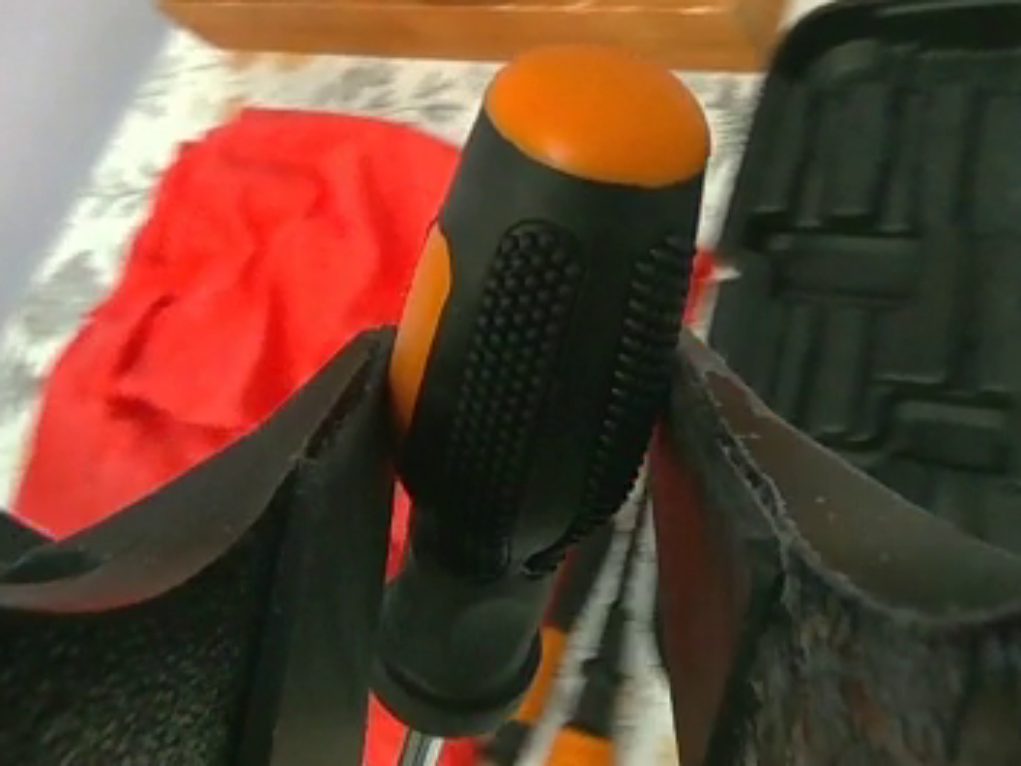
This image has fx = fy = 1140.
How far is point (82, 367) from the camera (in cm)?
53.8
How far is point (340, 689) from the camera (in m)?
0.101
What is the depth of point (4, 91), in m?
0.669
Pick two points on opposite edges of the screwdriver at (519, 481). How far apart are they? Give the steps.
Actual size ≈ 2.6 cm
Endpoints: (396, 451), (619, 506)
Size in the image = √((619 - 396)² + (506 - 451)²) = 230 px
